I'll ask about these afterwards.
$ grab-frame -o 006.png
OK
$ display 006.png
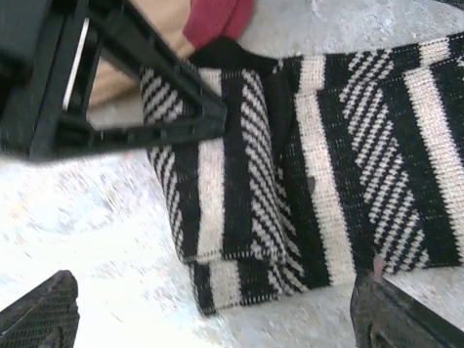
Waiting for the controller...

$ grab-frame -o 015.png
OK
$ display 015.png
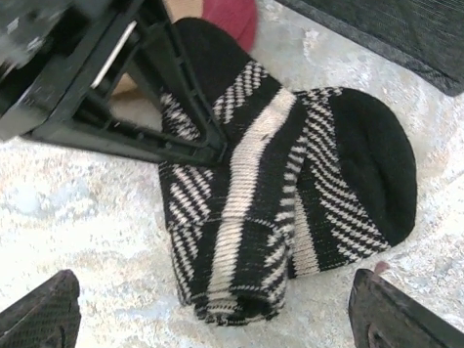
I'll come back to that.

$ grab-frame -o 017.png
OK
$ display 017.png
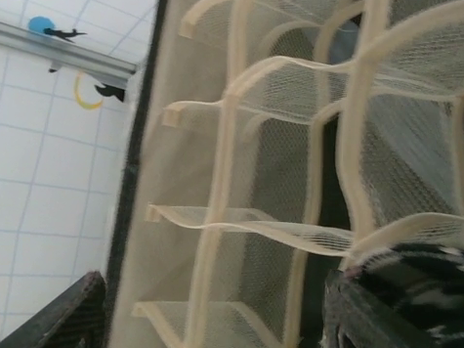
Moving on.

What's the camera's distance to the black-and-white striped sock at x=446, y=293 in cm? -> 9.8 cm
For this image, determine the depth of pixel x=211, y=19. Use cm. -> 24.7 cm
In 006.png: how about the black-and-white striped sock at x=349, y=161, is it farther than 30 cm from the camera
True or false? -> False
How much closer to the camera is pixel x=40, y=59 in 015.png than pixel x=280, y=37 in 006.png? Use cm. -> 9.2 cm
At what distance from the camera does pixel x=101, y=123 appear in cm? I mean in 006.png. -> 21.0 cm
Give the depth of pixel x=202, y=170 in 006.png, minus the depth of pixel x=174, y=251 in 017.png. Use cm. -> -9.7 cm
